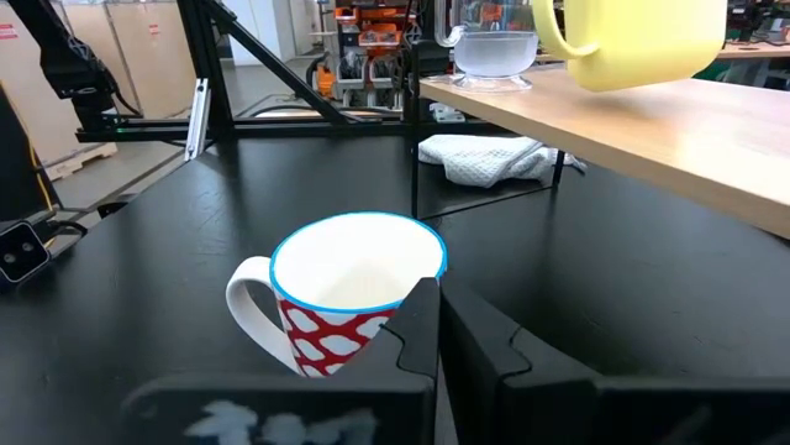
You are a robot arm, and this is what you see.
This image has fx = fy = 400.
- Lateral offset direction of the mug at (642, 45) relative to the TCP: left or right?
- Hmm, right.
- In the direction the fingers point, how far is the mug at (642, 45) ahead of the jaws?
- About 0.149 m.
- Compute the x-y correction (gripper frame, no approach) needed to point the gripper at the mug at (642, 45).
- Move 0.127 m to the right and 0.071 m up.
